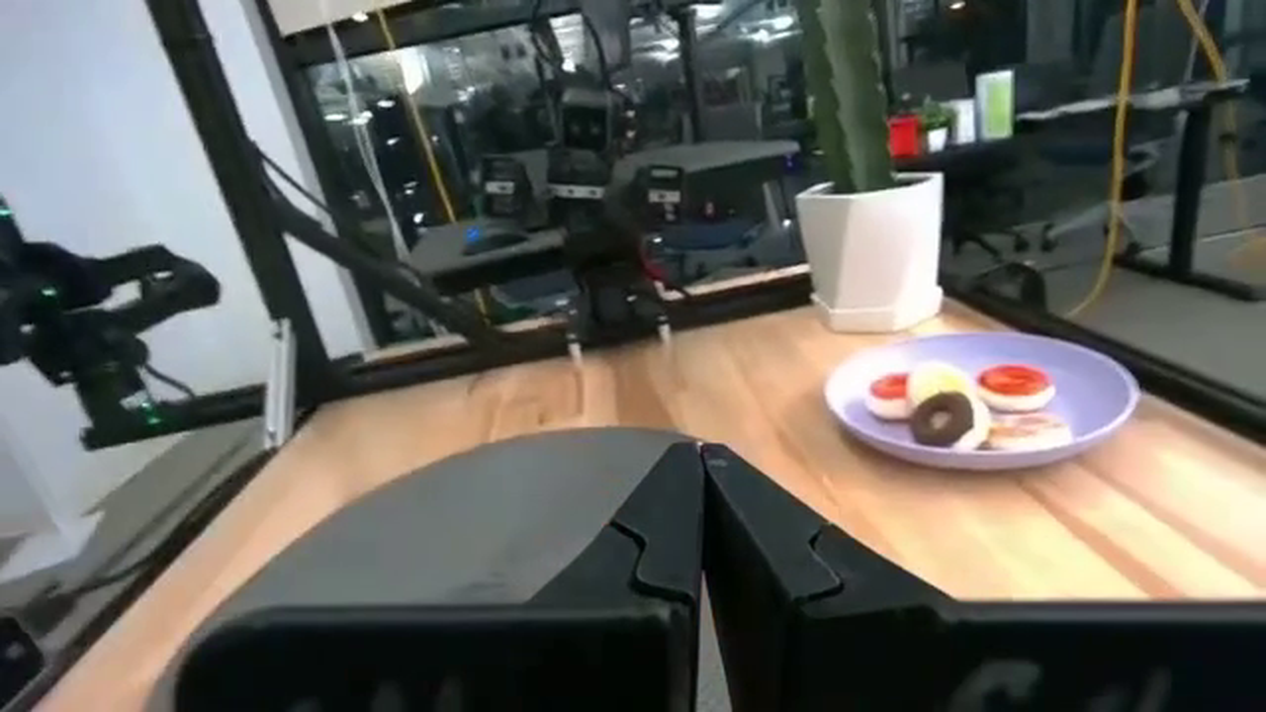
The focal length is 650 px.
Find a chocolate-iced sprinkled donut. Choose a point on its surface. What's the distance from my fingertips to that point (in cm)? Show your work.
Where the fingertips would meet: pixel (707, 468), depth: about 10.9 cm
Chocolate-iced sprinkled donut: pixel (942, 418), depth: about 40.7 cm
Forward = object depth - fingertip depth = 40.7 - 10.9 = 29.8 cm
Right of the fingertips: about 17.8 cm
Down from the fingertips: about 1.9 cm
Straight-line distance = sqrt(forward^2 + right^2 + down^2) = sqrt(29.8^2 + 17.8^2 + 1.9^2) = 34.8 cm
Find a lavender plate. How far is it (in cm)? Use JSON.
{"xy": [1096, 388], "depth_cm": 43.4}
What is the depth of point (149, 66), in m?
2.64
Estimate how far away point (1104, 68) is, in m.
2.47
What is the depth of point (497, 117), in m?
3.49
